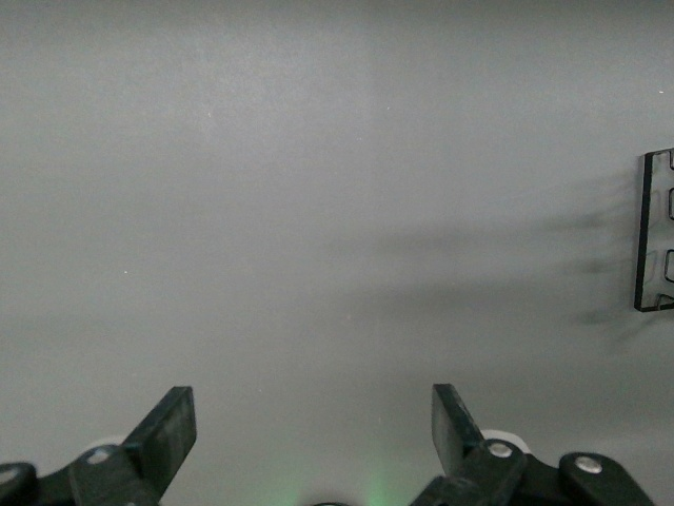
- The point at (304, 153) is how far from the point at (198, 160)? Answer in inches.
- 5.5 in.
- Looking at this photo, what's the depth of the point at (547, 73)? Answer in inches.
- 20.0 in.
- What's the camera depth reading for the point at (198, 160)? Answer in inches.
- 21.1 in.
